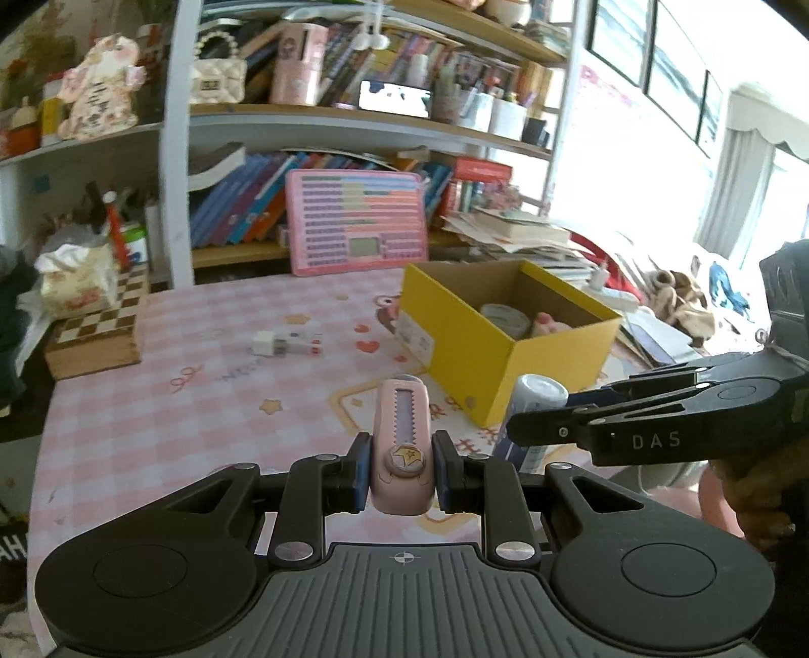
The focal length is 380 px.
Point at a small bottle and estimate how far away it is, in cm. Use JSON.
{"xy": [535, 392], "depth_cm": 19.9}
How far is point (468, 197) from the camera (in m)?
1.03
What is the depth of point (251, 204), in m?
0.69
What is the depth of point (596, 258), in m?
1.24
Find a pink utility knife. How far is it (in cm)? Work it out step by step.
Pixel: (403, 483)
Opposite edges: (372, 445), (431, 445)
Apparent size = 431 − 372 = 59 px
Real size ≈ 1.9 cm
Distance = focal length × real size / apparent size = 380 × 1.9 / 59 = 12.2 cm
